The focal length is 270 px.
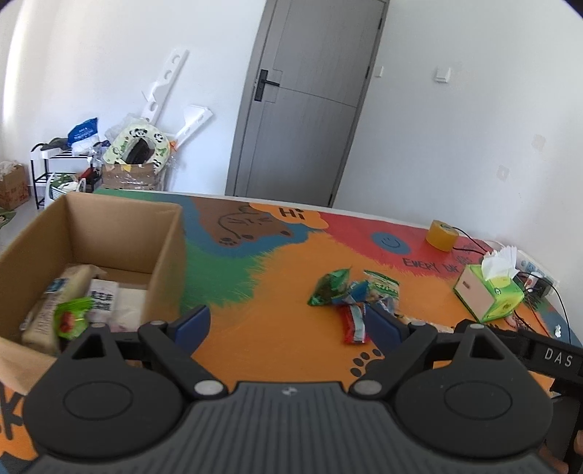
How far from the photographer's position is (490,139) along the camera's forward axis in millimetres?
803

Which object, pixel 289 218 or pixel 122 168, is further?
pixel 122 168

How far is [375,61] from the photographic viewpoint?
5.327 feet

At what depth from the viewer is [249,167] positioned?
1955 millimetres

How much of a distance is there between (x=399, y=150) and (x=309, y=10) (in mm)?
1208

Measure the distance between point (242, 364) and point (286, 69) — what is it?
1.91 metres

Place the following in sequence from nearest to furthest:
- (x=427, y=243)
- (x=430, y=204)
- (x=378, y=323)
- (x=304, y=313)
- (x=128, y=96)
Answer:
(x=378, y=323) → (x=304, y=313) → (x=427, y=243) → (x=430, y=204) → (x=128, y=96)

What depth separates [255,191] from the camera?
6.779 feet

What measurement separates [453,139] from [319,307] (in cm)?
111.5

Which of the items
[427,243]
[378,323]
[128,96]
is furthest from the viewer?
[128,96]

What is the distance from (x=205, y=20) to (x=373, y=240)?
1.82 meters

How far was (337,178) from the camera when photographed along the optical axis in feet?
7.04

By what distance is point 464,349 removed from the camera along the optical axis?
0.231ft

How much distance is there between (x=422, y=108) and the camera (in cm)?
119.6

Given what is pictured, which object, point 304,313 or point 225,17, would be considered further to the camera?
point 225,17

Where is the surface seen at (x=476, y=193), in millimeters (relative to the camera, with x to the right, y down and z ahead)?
(754, -205, 893)

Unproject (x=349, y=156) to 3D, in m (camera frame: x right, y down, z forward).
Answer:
(0.470, -0.683, 1.998)

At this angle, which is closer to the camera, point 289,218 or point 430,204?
point 289,218

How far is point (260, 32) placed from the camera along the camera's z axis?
1.42 m

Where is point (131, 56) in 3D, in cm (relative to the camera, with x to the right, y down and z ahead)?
(-108.2, -129.1, 129.8)

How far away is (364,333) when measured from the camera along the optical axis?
0.997 feet

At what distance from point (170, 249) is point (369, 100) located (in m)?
1.97

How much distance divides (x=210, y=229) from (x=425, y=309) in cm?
37.7
